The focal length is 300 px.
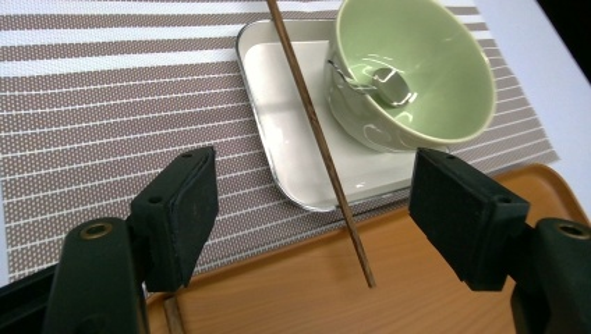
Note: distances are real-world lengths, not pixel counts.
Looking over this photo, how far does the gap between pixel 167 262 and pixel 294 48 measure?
0.213m

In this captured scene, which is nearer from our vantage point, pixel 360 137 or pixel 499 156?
pixel 360 137

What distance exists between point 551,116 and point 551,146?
0.044m

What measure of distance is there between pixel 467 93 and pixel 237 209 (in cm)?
18.1

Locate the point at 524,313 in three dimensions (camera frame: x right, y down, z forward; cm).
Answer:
(4.8, 3.1, 6.3)

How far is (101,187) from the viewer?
0.560 ft

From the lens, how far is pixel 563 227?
0.067 metres

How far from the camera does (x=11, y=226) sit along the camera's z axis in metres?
0.151

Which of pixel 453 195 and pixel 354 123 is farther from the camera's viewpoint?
pixel 354 123

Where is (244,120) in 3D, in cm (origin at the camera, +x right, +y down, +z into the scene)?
(-3.6, -3.3, 21.4)

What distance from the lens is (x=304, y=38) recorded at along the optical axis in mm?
249

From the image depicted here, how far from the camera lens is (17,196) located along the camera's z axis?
15.6 cm

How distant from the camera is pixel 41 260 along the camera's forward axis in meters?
0.151

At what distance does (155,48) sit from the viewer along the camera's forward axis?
21.1cm

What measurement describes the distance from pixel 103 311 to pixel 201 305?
12.5 centimetres

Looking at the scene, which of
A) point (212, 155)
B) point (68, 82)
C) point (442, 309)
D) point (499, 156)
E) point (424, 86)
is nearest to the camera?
point (212, 155)

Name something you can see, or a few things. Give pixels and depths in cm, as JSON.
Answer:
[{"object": "white dish", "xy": [293, 89], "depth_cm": 23.2}, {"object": "chopstick", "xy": [317, 137], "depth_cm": 20.3}]

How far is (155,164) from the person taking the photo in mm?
185
